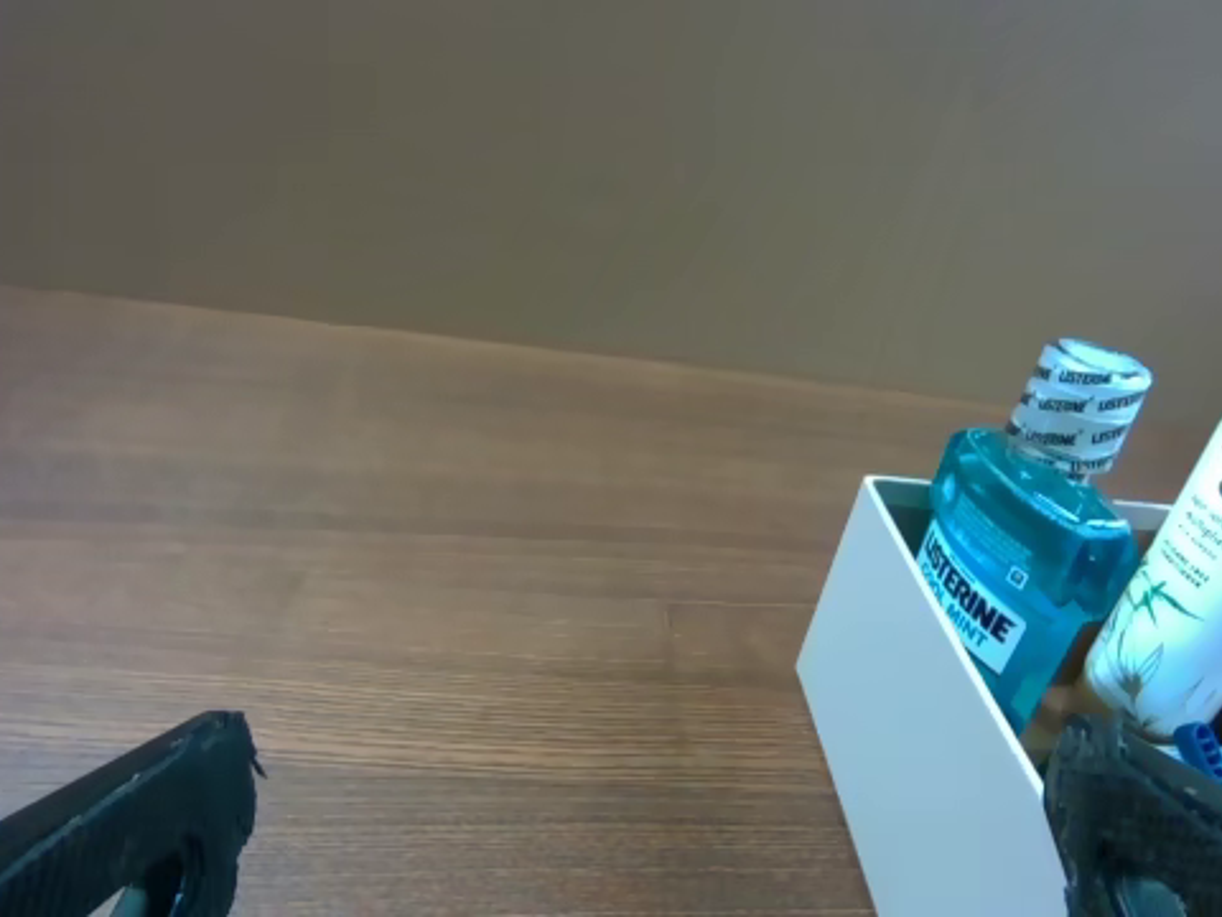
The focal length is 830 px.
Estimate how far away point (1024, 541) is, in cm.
25.2
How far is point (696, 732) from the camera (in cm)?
32.1
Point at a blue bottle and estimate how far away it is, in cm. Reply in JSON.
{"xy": [1029, 551], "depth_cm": 25.1}
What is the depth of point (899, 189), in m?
0.566
